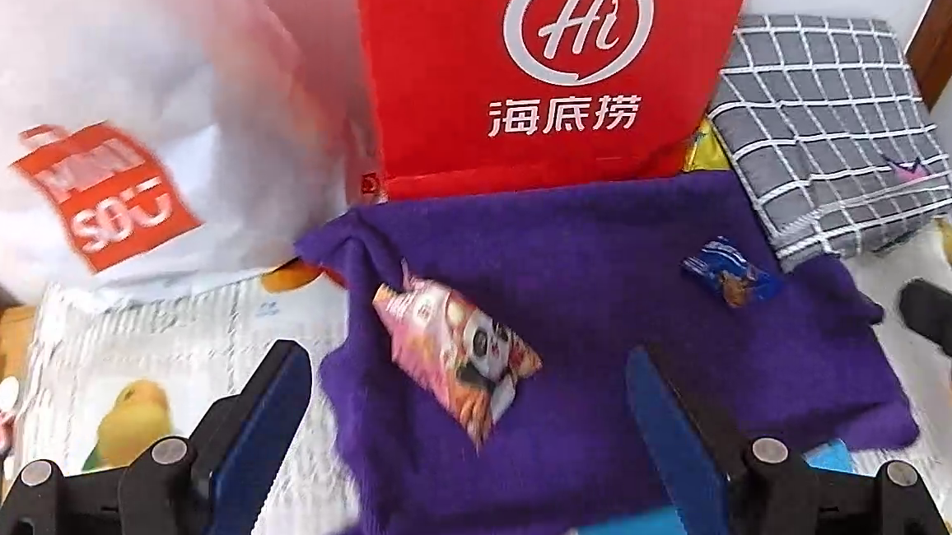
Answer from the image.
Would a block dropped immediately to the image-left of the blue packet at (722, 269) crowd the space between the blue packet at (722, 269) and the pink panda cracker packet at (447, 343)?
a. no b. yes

b. yes

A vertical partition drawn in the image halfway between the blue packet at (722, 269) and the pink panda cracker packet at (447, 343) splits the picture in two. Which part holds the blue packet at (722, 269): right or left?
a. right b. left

a. right

